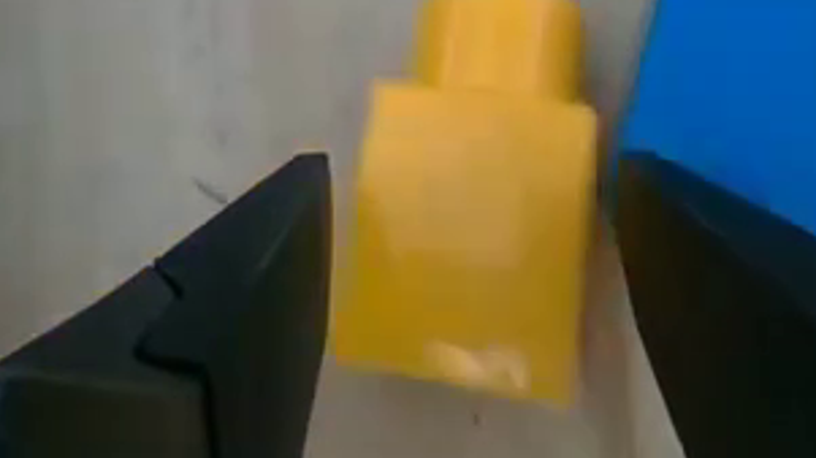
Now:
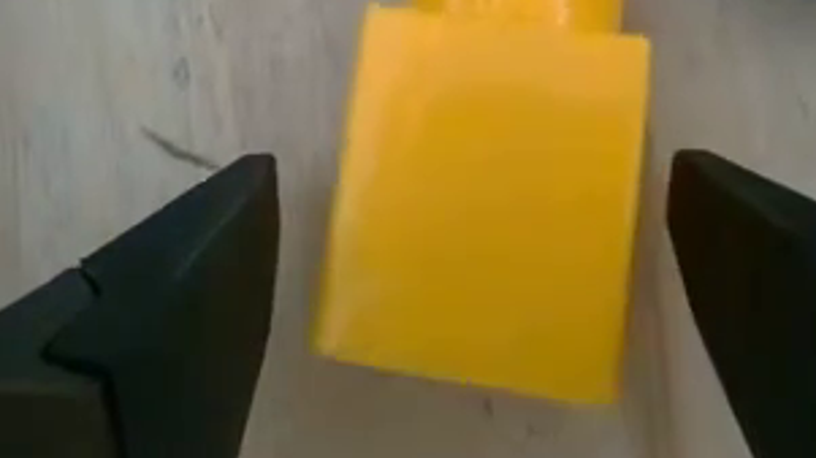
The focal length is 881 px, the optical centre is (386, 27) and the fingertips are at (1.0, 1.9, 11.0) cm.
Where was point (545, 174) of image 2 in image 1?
[510, 215]
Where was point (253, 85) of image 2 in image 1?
[283, 141]
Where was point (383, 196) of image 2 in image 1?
[391, 232]
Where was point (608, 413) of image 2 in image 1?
[573, 417]
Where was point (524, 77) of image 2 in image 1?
[494, 137]
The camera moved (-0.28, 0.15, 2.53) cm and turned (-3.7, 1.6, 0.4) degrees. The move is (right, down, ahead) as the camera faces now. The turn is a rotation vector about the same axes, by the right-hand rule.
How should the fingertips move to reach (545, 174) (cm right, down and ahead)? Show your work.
Same point in image 1: (510, 215)
Lens distortion: small
With the camera's turn undone = (510, 215) rotated by (3.7, -1.6, -0.4) degrees = (485, 155)
Disparity in x = 485 - 545 = -60 px
Pixels from centre = 485 - 386 = 99 px
Depth = (focal length · move right - pixels from centre · move ahead) / disparity = (881 · (-0.28) - 99 · 2.53) / (-60) = (-246.68 - 250.47) / (-60) = -497.15 / (-60) = 8.3 cm
Right of the camera = (x - centre x) · depth / focal length = (545 - 386) · 8.3 / 881 = 1.5 cm
Down from the camera = (y - centre y) · depth / focal length = (174 - 27) · 8.3 / 881 = 1.4 cm
Offset = (right, down, depth) - fingertips = (1.5, 1.4, 8.3) - (1.0, 1.9, 11.0) = (0.5, -0.5, -2.7) cm
Between the fingers? maybe
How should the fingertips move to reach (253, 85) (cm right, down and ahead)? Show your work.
Same point in image 1: (283, 141)
Lens distortion: small
With the camera's turn undone = (283, 141) rotated by (3.7, -1.6, -0.4) degrees = (259, 85)
Disparity in x = 259 - 253 = 6 px, too small to triangulate
Depth by eye ≈ 12.7 cm
Right of the camera = (x - centre x) · depth / focal length = (253 - 386) · 12.7 / 881 = -1.9 cm
Down from the camera = (y - centre y) · depth / focal length = (85 - 27) · 12.7 / 881 = 0.8 cm
Offset = (right, down, depth) - fingertips = (-1.9, 0.8, 12.7) - (1.0, 1.9, 11.0) = (-2.9, -1.1, 1.7) cm
Between the fingers? no
